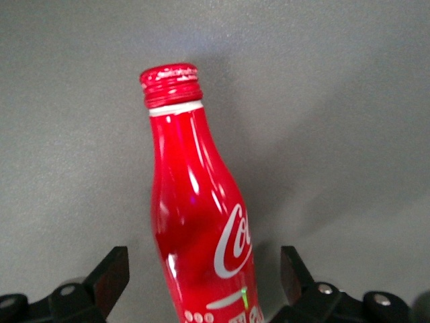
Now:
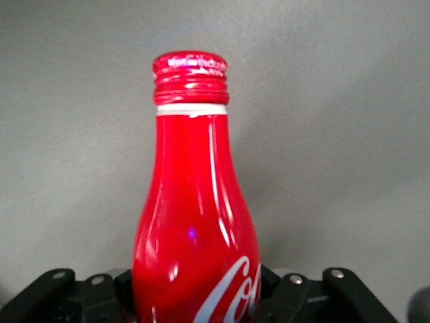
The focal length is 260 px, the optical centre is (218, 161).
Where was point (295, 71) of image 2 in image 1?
[292, 40]
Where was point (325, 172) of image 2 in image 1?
[335, 165]
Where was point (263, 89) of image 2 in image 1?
[252, 66]
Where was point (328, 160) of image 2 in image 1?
[338, 150]
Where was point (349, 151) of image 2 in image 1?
[364, 137]
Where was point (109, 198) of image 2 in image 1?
[74, 210]
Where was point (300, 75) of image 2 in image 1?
[299, 45]
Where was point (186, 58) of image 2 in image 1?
moved
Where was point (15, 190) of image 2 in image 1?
out of view
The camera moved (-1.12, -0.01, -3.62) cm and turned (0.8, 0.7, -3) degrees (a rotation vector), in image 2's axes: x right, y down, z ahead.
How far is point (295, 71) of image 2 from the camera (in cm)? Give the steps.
Same point in image 1: (292, 40)
Lens distortion: small
Without the rotation = (292, 40) rotated by (-0.8, -0.7, 3) degrees = (294, 49)
Parallax in y = 49 − 71 = -22 px
Pixels from centre = 49 − 161 = -112 px
Depth = (focal length × move down − pixels from centre × move ahead) ÷ parallax = (260 × (-0.01) − (-112) × (-3.62)) ÷ (-22) = (-2.6 − 405.44) ÷ (-22) = -408.04 ÷ (-22) = 18.5 cm
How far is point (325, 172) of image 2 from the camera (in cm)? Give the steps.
Same point in image 1: (335, 165)
Lens distortion: small
Without the rotation = (335, 165) rotated by (-0.8, -0.7, 3) degrees = (331, 175)
Parallax in x = 331 − 325 = 6 px, too small to triangulate
Estimated depth ≈ 19.7 cm
